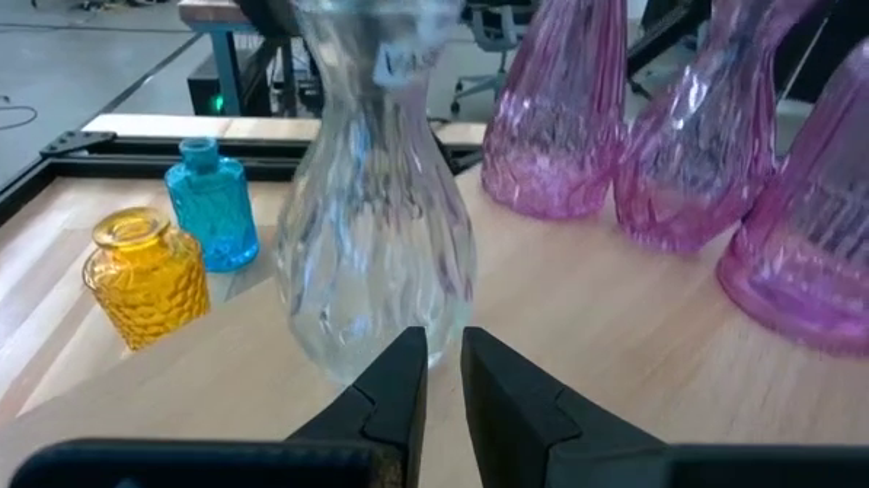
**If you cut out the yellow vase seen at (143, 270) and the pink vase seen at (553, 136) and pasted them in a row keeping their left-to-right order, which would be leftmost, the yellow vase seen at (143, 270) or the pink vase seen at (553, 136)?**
the yellow vase

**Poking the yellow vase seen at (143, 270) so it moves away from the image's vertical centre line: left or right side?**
right

